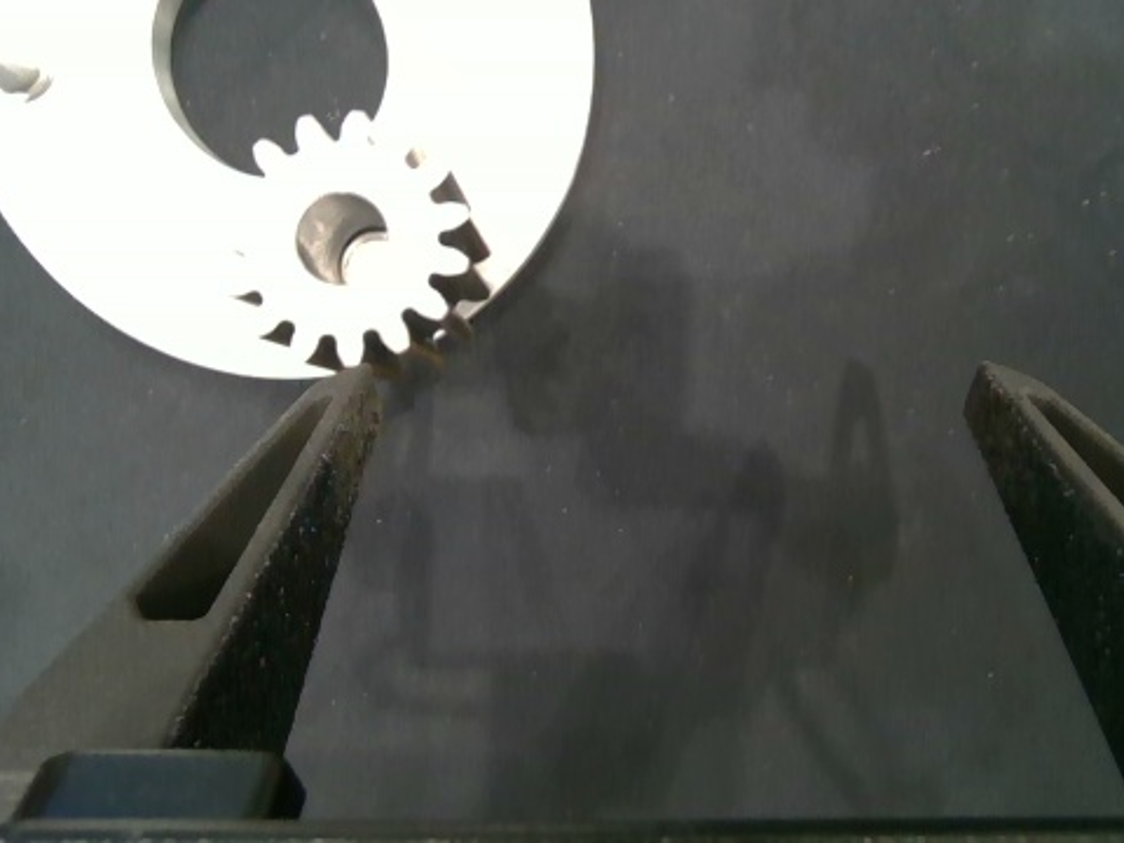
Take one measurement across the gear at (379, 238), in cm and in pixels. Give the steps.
Actual size ≈ 4.0 cm
Edges: (251, 245), (476, 234)
Size in the image = √((476 − 251)² + (245 − 234)²) = 225 px
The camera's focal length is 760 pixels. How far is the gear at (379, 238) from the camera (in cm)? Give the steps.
Depth = focal length × actual size / size in the image = 760 × 4.0 / 225 = 13.5 cm
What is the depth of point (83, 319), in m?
0.178
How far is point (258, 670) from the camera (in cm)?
8.2
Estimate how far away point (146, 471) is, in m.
0.183
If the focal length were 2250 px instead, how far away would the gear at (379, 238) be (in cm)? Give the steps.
Depth = focal length × actual size / size in the image = 2250 × 4.0 / 225 = 40.0 cm
